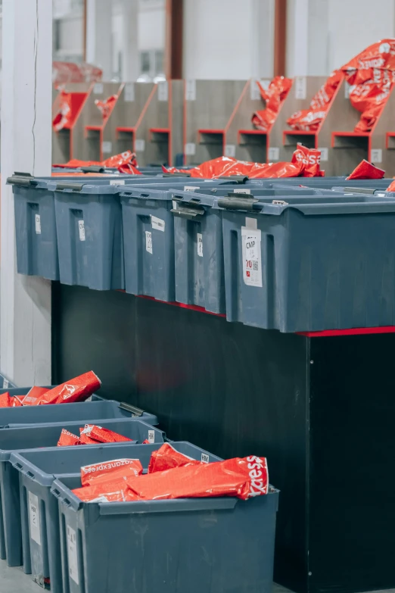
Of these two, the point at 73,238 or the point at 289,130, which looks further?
the point at 289,130

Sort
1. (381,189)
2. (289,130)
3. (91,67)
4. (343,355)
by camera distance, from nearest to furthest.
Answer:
(343,355) → (381,189) → (289,130) → (91,67)

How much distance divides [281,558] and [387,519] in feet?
1.26

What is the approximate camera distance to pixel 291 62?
24500 mm

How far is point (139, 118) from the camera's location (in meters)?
19.3

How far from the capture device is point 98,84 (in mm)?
20422

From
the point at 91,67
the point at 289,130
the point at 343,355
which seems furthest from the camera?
the point at 91,67

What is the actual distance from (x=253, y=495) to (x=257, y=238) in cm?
85

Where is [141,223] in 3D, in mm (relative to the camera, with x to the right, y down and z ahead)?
(-222, -286, 7762)

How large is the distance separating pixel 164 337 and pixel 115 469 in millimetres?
1550

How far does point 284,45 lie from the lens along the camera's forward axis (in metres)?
24.7

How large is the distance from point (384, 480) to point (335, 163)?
9.80 m

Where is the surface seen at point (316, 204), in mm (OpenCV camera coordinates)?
(367, -284, 6062)

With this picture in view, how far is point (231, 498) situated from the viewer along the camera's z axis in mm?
5723

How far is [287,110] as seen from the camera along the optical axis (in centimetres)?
1695

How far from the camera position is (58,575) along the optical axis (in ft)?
20.3

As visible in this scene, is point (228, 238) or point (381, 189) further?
point (381, 189)

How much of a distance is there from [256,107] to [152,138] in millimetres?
1710

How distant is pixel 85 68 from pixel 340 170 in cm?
1087

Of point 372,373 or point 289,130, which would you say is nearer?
point 372,373

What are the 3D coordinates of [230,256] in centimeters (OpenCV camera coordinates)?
(11, -13, 641)

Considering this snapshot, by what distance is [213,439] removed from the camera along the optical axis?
729cm

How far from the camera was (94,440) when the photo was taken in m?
7.30
